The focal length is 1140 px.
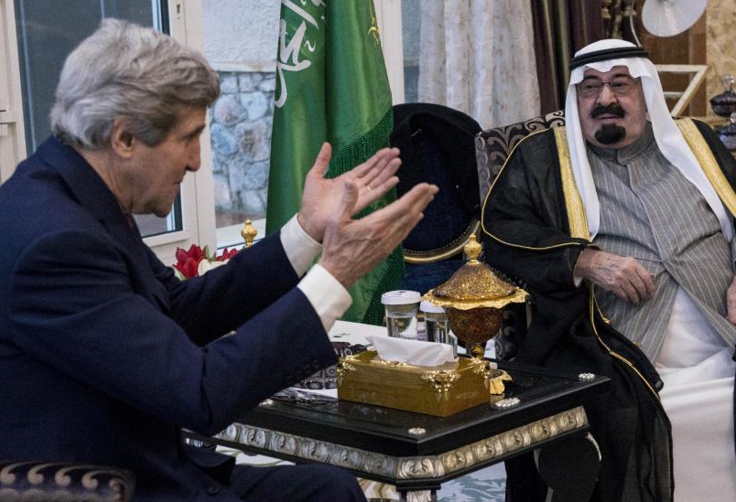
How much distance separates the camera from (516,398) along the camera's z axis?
2313 mm

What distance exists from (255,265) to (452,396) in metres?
0.46

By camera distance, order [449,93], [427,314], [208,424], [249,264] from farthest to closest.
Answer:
1. [449,93]
2. [427,314]
3. [249,264]
4. [208,424]

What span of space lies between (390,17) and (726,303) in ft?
8.94

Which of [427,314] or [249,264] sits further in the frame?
[427,314]

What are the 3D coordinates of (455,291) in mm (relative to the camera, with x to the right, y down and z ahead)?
(190, 87, 2464)

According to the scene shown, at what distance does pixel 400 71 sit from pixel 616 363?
2783mm

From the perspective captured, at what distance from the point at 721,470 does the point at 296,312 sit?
5.25 ft

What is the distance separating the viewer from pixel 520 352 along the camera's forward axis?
3.07m

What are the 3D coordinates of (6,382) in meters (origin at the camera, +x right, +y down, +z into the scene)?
(-0.54, 0.20, 1.69)

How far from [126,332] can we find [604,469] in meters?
1.57

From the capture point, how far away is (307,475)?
208cm

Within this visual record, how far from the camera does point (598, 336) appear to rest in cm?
301

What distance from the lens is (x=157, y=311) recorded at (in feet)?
5.58

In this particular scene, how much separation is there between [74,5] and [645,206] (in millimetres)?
2060

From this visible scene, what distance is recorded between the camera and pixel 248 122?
6.58 metres

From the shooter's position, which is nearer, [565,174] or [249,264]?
[249,264]

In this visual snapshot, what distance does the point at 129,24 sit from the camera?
71.4 inches

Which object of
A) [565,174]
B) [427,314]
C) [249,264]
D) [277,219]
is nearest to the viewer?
[249,264]

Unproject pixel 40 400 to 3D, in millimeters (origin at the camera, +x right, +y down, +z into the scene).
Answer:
(-486, 222, 1690)

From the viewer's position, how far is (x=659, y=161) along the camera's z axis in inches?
134

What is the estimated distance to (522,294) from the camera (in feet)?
8.26
